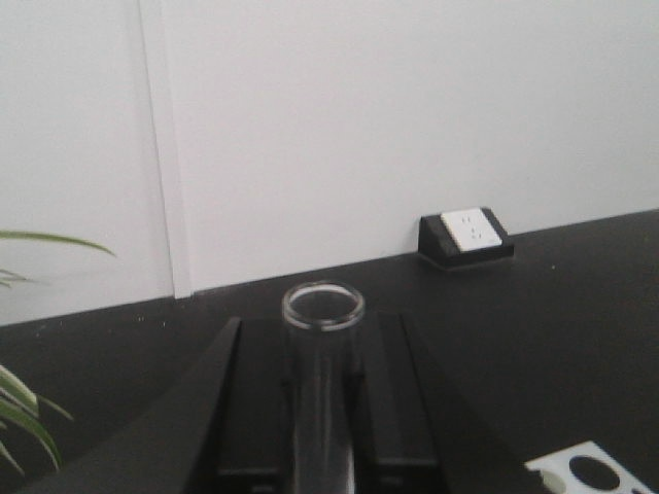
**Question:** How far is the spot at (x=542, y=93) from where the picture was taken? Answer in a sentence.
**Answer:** It's roughly 937 millimetres from the lens.

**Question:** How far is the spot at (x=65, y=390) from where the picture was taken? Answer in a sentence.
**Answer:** It's roughly 574 millimetres from the lens.

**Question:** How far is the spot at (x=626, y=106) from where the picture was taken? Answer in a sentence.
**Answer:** It's roughly 1026 millimetres from the lens.

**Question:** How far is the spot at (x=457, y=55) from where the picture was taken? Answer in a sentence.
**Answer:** It's roughly 846 millimetres from the lens.

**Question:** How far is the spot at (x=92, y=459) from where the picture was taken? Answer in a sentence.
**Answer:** It's roughly 67 millimetres from the lens.

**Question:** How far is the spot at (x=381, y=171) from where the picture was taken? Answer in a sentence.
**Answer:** It's roughly 859 millimetres from the lens.

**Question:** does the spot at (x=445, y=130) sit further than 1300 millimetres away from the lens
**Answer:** No.

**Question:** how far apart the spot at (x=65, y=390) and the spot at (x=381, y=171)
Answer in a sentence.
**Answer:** That's roughly 557 millimetres.

